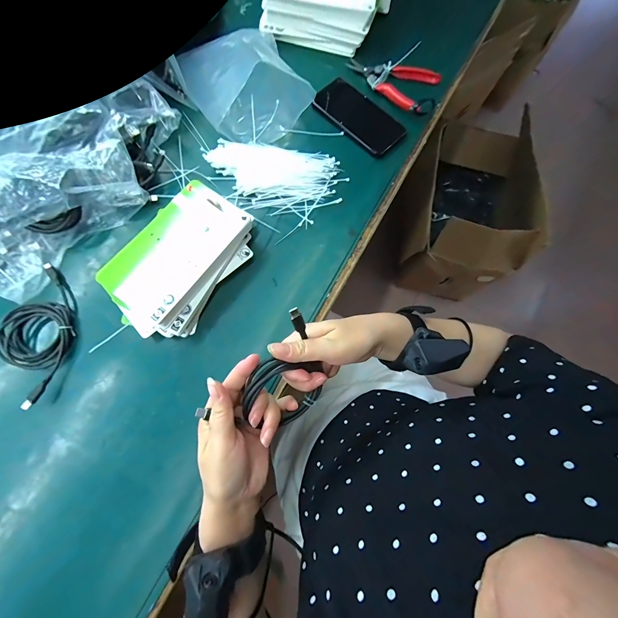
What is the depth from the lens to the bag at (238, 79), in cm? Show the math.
Edge pixels: (207, 43), (282, 137)
True size across the line of sight ≈ 20.4 cm
Size in pixels = √((282 − 207)² + (137 − 43)²) = 120 px
Focal length ≈ 280 px
Distance = focal length × true size ÷ size in pixels = 280 × 20.4 ÷ 120 = 47.6 cm
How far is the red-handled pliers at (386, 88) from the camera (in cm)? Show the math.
Edge pixels: (351, 59), (431, 111)
True size across the line of sight ≈ 16.7 cm
Size in pixels = √((431 − 351)² + (111 − 59)²) = 95 px
Distance = focal length × true size ÷ size in pixels = 280 × 16.7 ÷ 95 = 49.2 cm
